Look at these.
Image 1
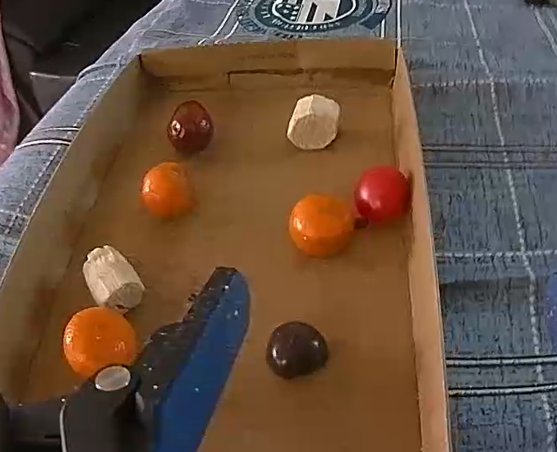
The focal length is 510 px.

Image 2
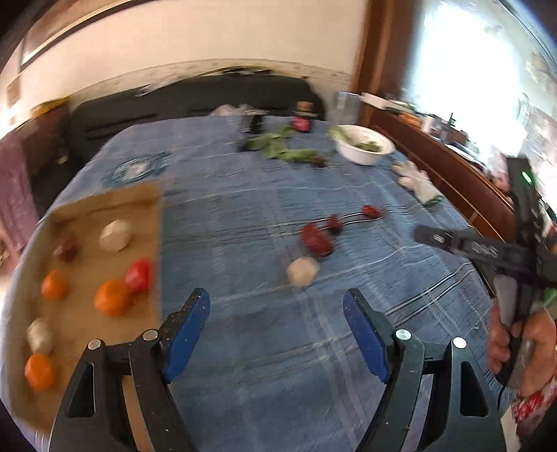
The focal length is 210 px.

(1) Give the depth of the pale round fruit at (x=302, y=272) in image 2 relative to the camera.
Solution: The depth of the pale round fruit at (x=302, y=272) in image 2 is 20.5cm.
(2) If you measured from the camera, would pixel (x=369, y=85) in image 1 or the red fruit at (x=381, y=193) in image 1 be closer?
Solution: Of pixel (x=369, y=85) in image 1 and the red fruit at (x=381, y=193) in image 1, the shallower in depth is the red fruit at (x=381, y=193) in image 1.
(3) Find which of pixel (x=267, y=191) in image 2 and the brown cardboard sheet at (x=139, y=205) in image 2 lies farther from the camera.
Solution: Of pixel (x=267, y=191) in image 2 and the brown cardboard sheet at (x=139, y=205) in image 2, the one farther from the camera is pixel (x=267, y=191) in image 2.
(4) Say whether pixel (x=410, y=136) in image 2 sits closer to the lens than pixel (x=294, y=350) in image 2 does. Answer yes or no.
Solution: No.
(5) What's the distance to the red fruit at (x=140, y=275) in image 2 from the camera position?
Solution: The estimated depth of the red fruit at (x=140, y=275) in image 2 from the camera is 16.3cm.
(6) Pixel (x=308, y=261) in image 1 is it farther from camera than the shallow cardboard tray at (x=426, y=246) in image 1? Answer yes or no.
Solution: Yes.
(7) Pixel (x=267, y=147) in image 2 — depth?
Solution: The camera sees pixel (x=267, y=147) in image 2 at a depth of 42.8cm.
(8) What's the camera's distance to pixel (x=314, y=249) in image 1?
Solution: The camera's distance to pixel (x=314, y=249) in image 1 comes out to 25.2cm.
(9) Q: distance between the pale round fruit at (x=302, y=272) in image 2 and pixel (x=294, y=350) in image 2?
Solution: The distance from the pale round fruit at (x=302, y=272) in image 2 to pixel (x=294, y=350) in image 2 is 7.6cm.
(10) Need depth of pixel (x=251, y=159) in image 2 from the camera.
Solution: The camera sees pixel (x=251, y=159) in image 2 at a depth of 39.3cm.
